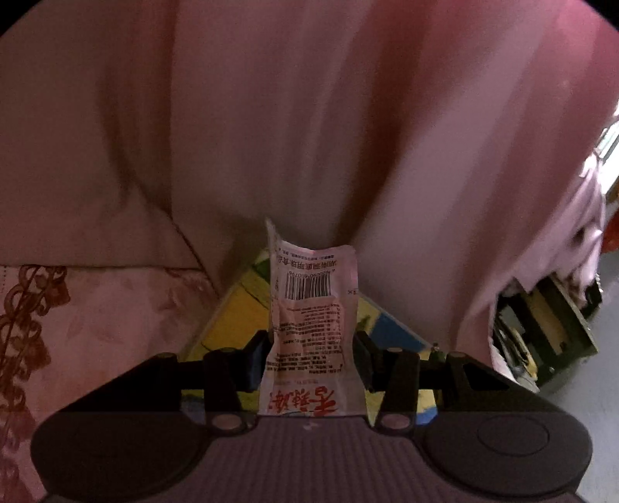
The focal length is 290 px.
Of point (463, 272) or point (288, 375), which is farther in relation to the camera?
point (463, 272)

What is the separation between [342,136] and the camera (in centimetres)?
28.7

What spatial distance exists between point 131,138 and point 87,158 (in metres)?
0.049

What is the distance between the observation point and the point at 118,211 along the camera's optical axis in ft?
0.714

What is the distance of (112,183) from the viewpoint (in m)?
0.219

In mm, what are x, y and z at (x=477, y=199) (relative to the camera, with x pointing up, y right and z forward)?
(92, 219, 326)

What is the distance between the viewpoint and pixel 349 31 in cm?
19.8

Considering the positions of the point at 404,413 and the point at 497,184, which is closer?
the point at 404,413

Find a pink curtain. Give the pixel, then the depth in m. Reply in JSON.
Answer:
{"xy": [309, 115], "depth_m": 0.257}

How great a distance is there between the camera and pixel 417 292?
40.5 centimetres

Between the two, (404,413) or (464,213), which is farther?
(464,213)

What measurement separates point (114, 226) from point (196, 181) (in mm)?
89

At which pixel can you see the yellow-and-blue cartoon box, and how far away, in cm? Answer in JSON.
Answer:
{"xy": [240, 317], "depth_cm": 25.6}

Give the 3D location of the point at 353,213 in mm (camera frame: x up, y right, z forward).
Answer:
(68, 51, 342)

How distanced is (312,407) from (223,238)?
211 millimetres

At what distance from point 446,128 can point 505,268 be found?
22.4cm

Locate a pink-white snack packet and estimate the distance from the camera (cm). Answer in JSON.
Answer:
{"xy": [312, 308], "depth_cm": 16.5}

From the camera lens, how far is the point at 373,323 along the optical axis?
36.3 centimetres

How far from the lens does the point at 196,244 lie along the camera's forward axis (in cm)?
27.4

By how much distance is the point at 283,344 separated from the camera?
0.158 metres
